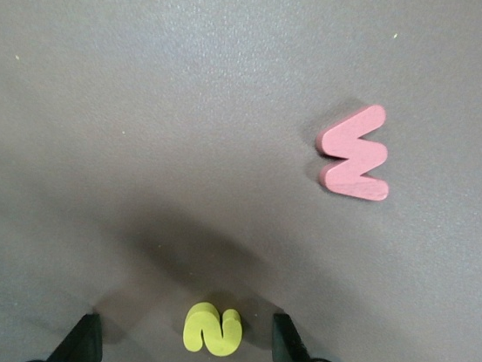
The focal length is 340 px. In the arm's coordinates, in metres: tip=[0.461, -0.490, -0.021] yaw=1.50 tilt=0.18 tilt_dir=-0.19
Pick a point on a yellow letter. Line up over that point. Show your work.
Yellow letter: at (202, 317)
Going straight down, the gripper lands at: (187, 325)
Offset right in the image ≈ 0.009 m
Offset up in the image ≈ 0.018 m
Image right, in the arm's axes = (cos(yaw), sin(yaw)) = (cos(1.50), sin(1.50)) = (0.071, 0.997)
Image up, in the arm's axes = (-sin(yaw), cos(yaw)) = (-0.997, 0.071)
Move = offset right · image right + offset up · image up = 0.009 · (0.071, 0.997) + 0.018 · (-0.997, 0.071) = (-0.017, 0.010) m
Goal = tip + move = (0.461, -0.490) + (-0.017, 0.010) = (0.444, -0.480) m
Length of the move = √((-0.017)² + 0.010²) = 0.01972 m
Lined up to begin with (within 0.02 m)? 0.01972 < 0.02, so yes
